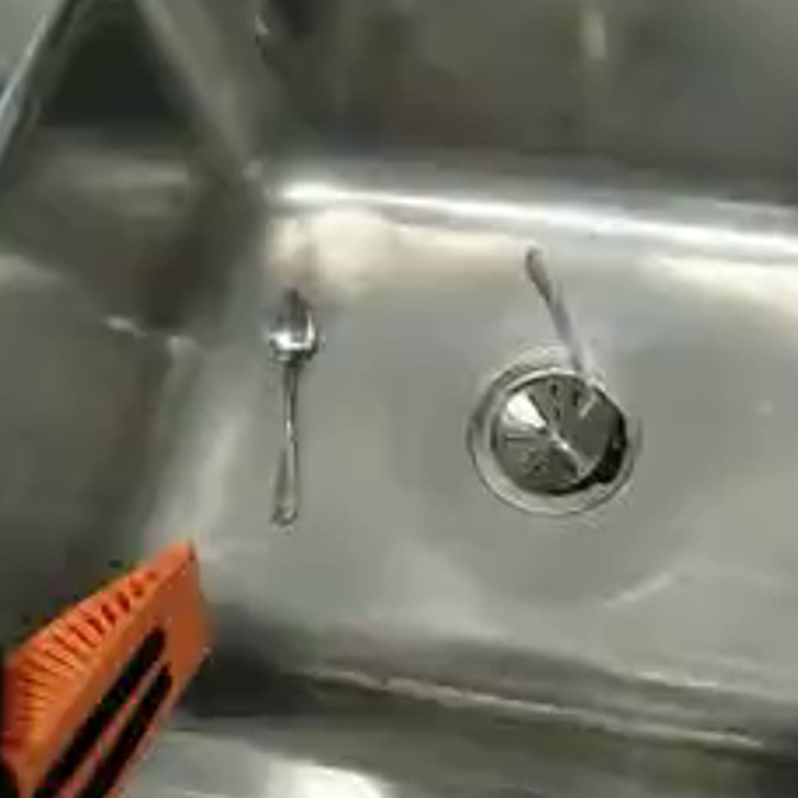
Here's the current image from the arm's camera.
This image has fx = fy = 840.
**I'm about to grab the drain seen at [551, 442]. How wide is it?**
The drain seen at [551, 442]: about 4 in.

